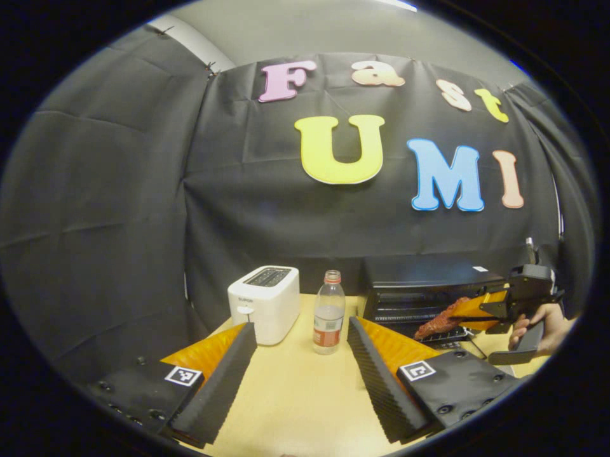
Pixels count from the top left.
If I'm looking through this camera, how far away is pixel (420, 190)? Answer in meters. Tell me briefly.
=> The range from the camera to pixel (420, 190) is 0.675 m.
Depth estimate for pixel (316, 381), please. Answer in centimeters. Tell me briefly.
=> The estimated depth of pixel (316, 381) from the camera is 30.0 cm.
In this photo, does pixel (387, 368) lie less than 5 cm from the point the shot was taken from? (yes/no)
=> no
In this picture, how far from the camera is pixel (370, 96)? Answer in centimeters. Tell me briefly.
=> Pixel (370, 96) lies at roughly 67.2 cm from the camera.
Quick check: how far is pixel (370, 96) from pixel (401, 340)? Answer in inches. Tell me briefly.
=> The estimated distance from pixel (401, 340) to pixel (370, 96) is 37.5 in.
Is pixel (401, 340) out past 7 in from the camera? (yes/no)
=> no
